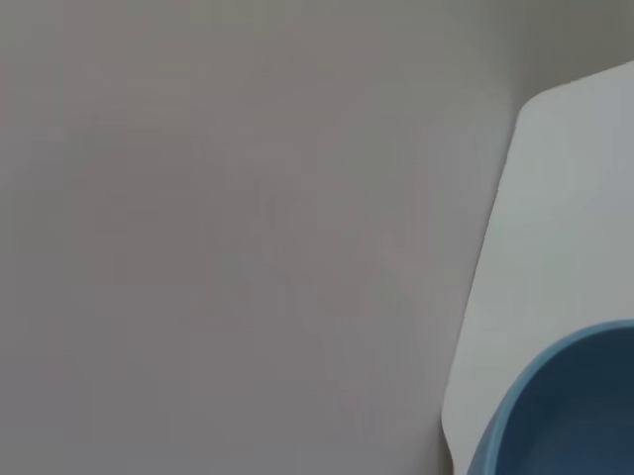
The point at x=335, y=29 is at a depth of 433 millimetres.
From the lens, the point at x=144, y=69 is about 310 millimetres away.
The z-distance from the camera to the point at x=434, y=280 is 489 millimetres.
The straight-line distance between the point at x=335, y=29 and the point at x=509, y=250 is 246 millimetres.
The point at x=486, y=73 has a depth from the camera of 607 millimetres.
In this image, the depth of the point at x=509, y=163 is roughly 612 millimetres.
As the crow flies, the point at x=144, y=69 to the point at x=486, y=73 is 403 millimetres.
